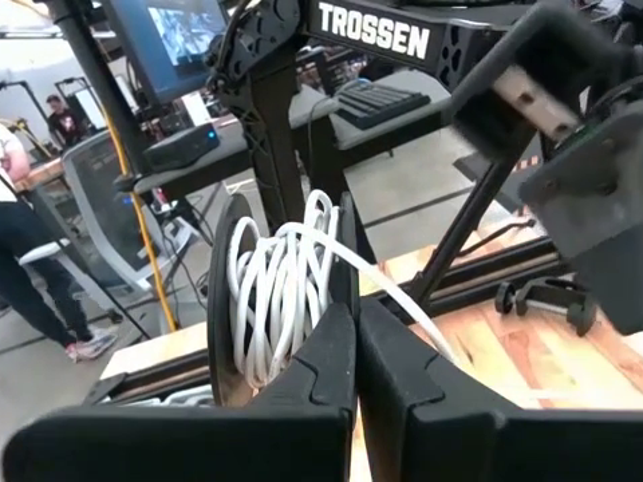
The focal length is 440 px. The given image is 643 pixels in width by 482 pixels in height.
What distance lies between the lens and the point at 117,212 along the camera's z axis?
6.208 feet

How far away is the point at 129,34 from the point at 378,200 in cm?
230.6

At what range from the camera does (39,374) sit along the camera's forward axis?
2435mm

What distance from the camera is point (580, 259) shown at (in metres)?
0.16

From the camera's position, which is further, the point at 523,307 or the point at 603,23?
the point at 523,307

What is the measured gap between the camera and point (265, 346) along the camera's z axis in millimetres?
119

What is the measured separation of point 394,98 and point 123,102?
57.7 cm

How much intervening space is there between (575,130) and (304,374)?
16.5 cm

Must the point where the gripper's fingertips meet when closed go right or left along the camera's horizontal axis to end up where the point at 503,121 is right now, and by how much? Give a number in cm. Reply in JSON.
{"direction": "right", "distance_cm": 7.3}

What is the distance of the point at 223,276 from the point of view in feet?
0.39

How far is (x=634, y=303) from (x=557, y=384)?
0.36m

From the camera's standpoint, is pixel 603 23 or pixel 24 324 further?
pixel 24 324

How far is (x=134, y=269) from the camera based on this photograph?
75.17 inches

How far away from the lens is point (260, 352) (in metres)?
0.12

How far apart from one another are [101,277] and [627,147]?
2.21 metres

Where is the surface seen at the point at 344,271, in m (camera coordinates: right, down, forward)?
(0.006, 0.008, 0.114)

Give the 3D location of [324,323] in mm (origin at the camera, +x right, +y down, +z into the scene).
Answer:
(1, 16, 87)

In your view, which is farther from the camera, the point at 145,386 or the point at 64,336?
the point at 64,336

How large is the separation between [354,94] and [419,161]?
7.341 ft

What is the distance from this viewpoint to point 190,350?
0.72 meters

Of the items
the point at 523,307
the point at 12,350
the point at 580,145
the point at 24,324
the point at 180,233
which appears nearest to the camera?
the point at 580,145

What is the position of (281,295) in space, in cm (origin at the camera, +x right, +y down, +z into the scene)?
(-1.1, 1.5, 11.9)

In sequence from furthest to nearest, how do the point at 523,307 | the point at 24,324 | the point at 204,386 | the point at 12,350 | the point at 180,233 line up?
the point at 24,324 → the point at 12,350 → the point at 180,233 → the point at 204,386 → the point at 523,307

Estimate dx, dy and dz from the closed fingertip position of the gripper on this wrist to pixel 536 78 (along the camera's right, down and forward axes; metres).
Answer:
(0.079, -0.086, 0.068)

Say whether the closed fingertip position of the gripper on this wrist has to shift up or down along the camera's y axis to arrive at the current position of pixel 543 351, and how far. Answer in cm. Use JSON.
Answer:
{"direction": "down", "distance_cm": 10.2}

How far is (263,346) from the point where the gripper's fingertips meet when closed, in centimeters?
2.8

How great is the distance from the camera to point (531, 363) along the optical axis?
47.0 centimetres
